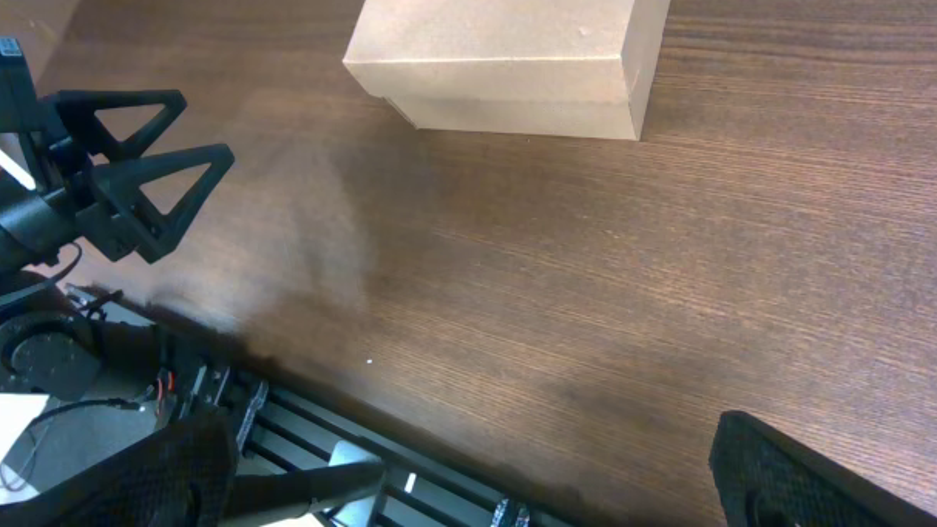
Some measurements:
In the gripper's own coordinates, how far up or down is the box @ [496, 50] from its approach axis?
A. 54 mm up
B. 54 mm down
A. 54 mm up
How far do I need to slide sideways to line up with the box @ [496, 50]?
11 mm right.
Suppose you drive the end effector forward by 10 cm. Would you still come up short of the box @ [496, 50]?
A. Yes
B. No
A. Yes
